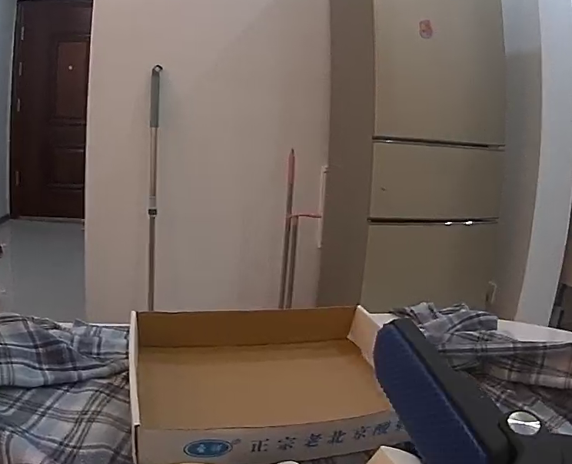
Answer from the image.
Query: Which is the closer of the two, point (319, 146) or the beige fridge at (427, 120)?
A. point (319, 146)
B. the beige fridge at (427, 120)
Result: B
Query: Taking depth into account, what's the distance between point (492, 69) and the beige fridge at (427, 120)?
A. 0.33 m
B. 0.20 m
Result: A
Query: Given point (174, 211) and point (478, 175), return the one closer to the camera.
A. point (478, 175)
B. point (174, 211)
Result: A
Query: Tell me how far into the scene point (383, 87) sits, measured from the camera.
A. 0.16 m
B. 0.67 m
C. 1.37 m
D. 0.33 m
Result: C
Query: between point (492, 69) and point (256, 75) which is further from camera
A. point (256, 75)
B. point (492, 69)
Result: A
Query: Range to point (477, 187)?
A. 1.52 m
B. 0.80 m
Result: A
